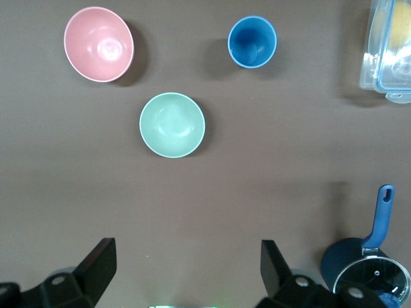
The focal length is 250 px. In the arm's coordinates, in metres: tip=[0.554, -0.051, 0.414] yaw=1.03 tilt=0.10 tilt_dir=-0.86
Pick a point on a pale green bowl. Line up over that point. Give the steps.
Pale green bowl: pixel (173, 125)
Where the gripper would land: (206, 142)
Error right in the image ≈ -0.075 m
Error up in the image ≈ 0.039 m
Image right, in the arm's axes = (cos(yaw), sin(yaw)) = (cos(1.03), sin(1.03)) = (0.515, 0.857)
Image up, in the arm's axes = (-sin(yaw), cos(yaw)) = (-0.857, 0.515)
Move = error right × image right + error up × image up = -0.075 × (0.515, 0.857) + 0.039 × (-0.857, 0.515) = (-0.072, -0.044) m
Goal = tip + move = (0.554, -0.051) + (-0.072, -0.044) = (0.482, -0.095) m
Length of the move = √((-0.072)² + (-0.044)²) = 0.084 m
Lined up before the move (within 0.02 m)? 0.084 ≥ 0.02, so no
